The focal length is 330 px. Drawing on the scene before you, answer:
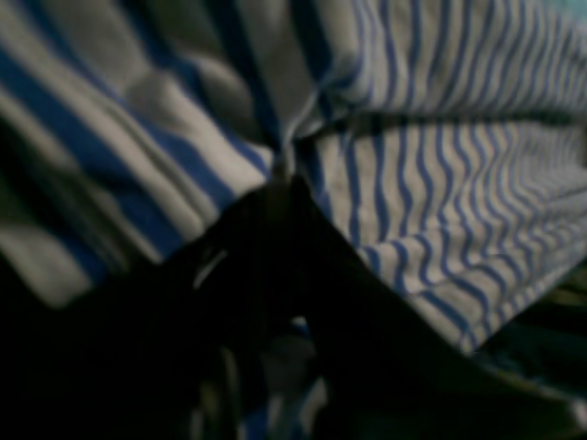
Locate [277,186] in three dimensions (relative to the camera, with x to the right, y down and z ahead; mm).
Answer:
(-5, -10, 104)

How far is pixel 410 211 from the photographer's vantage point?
0.171 meters

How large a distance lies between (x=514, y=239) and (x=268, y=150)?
0.643 feet

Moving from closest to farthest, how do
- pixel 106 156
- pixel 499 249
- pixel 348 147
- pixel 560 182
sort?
pixel 106 156 < pixel 348 147 < pixel 499 249 < pixel 560 182

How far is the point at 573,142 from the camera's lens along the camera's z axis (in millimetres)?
324

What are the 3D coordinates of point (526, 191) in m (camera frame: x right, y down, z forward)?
(0.169, -0.021, 0.253)

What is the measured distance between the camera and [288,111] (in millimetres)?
100

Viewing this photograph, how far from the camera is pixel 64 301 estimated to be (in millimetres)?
77

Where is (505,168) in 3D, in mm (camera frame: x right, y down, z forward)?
(146, -36, 239)

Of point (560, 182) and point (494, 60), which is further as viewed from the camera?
point (560, 182)

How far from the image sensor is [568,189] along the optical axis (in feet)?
0.961

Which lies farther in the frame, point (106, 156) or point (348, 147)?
point (348, 147)

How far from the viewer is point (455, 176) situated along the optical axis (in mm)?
195

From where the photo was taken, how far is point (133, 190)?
78 millimetres

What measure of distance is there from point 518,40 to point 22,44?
8.16 inches

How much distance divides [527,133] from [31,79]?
29.3 centimetres

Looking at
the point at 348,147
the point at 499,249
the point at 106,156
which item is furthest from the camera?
the point at 499,249

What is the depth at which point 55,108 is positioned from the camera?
70 mm

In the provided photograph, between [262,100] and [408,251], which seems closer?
[262,100]

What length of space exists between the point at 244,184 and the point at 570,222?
29.7 centimetres

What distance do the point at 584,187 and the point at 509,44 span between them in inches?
8.71

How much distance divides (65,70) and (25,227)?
38 millimetres

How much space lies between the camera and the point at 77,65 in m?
0.075
